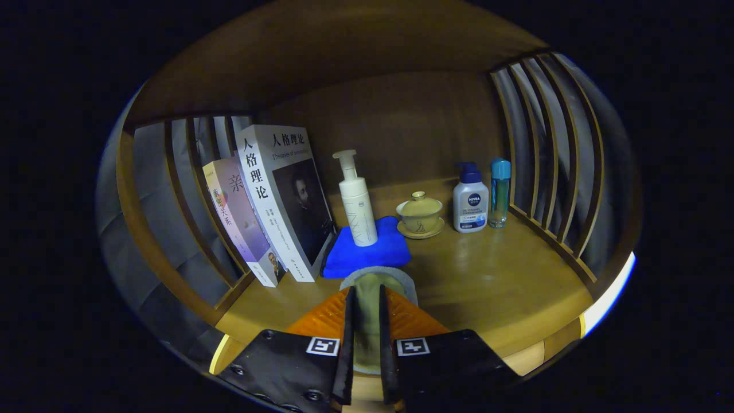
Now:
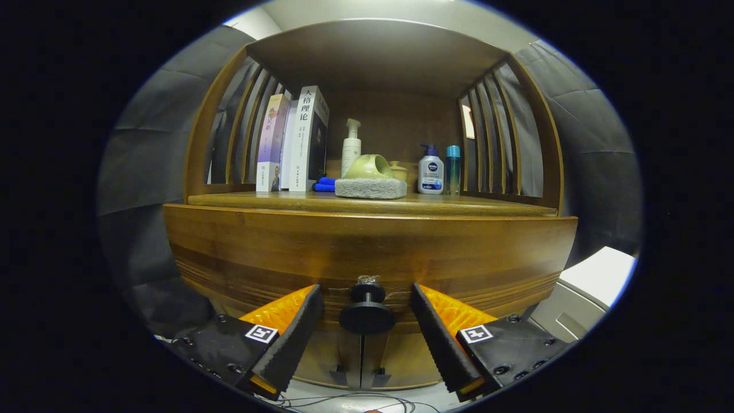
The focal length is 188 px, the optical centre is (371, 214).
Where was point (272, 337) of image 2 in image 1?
on the gripper
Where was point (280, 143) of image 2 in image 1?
[258, 228]
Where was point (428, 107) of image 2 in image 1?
[448, 88]
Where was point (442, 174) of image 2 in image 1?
[486, 205]
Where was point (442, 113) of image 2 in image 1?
[471, 94]
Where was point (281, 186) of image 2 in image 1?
[286, 270]
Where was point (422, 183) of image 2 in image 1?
[460, 223]
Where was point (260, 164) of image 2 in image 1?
[249, 263]
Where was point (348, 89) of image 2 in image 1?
[321, 85]
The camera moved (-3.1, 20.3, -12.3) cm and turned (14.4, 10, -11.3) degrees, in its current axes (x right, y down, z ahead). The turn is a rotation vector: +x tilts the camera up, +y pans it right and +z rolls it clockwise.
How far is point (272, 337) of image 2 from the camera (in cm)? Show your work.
Match in image 1: it moves with the camera, so can't triangulate
Depth by eye ≈ 5.8 cm
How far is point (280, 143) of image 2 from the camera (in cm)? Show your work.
Match in image 1: (258, 228)
Lens distortion: too large to triangulate
Depth by eye ≈ 32.6 cm
